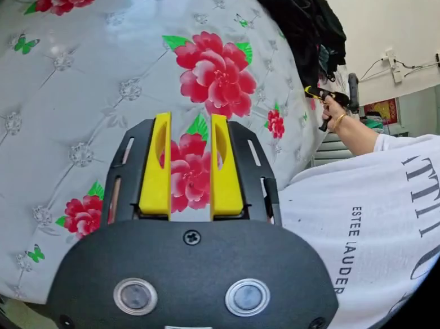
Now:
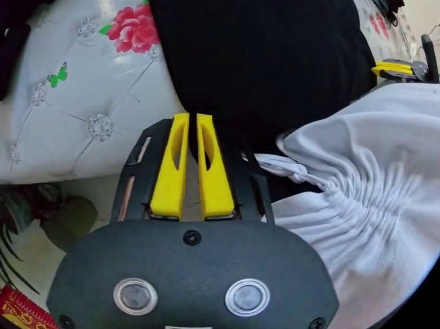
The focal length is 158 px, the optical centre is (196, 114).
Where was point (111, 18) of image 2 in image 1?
[63, 209]
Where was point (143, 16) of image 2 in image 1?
[94, 208]
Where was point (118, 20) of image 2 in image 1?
[71, 212]
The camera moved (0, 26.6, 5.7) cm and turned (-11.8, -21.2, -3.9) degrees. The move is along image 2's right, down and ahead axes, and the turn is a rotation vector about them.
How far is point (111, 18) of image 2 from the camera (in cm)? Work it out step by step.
Match in image 1: (63, 209)
Lens distortion: too large to triangulate
Depth by eye ≈ 22.1 cm
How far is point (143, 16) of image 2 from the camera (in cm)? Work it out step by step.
Match in image 1: (94, 208)
Lens distortion: too large to triangulate
Depth by eye ≈ 22.8 cm
